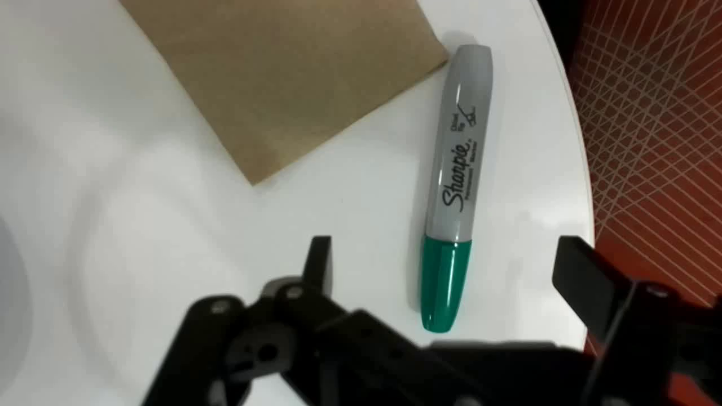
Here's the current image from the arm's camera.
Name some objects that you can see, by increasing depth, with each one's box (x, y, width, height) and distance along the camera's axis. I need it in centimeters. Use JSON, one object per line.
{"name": "green Sharpie marker", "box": [421, 45, 71, 288], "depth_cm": 18.2}
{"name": "brown paper napkin", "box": [121, 0, 326, 184], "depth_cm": 18.8}

